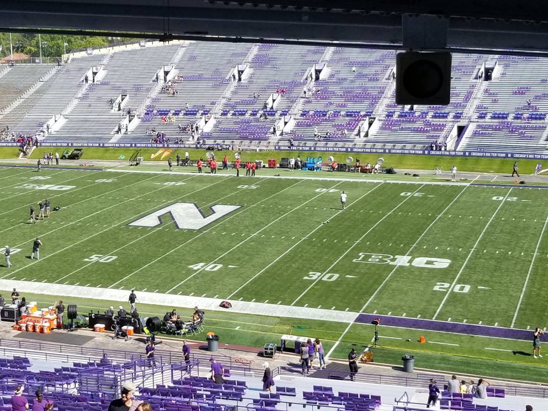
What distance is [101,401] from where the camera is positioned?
18.7m

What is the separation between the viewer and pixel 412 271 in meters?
33.6

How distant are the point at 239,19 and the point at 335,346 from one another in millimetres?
18938

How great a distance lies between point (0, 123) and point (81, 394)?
59699mm

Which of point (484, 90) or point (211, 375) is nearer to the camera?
point (211, 375)

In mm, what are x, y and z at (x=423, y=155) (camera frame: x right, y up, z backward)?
(9275, 3178, -59878)

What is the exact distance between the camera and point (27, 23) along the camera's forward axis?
861 cm

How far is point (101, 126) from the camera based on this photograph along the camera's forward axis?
71389 millimetres

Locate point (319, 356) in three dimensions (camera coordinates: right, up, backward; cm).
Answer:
(115, -392, -2491)

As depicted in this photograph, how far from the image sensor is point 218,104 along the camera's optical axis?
73281mm

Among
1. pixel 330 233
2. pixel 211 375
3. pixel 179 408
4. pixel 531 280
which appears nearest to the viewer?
pixel 179 408

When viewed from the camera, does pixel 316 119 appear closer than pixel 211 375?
No

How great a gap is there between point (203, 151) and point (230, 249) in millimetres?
27452

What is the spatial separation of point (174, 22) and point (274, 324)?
2025 cm

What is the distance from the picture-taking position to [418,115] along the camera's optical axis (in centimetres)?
6732

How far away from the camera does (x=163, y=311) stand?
2922 centimetres

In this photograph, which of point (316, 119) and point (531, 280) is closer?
point (531, 280)

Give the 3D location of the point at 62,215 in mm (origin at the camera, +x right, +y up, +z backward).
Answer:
(-9719, -460, -43058)

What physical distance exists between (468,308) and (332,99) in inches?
1704

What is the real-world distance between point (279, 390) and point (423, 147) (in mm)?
41818

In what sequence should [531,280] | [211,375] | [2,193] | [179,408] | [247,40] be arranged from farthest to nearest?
[2,193] → [531,280] → [211,375] → [179,408] → [247,40]

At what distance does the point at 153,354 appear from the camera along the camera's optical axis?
24.8 metres

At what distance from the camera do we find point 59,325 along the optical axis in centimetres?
2825
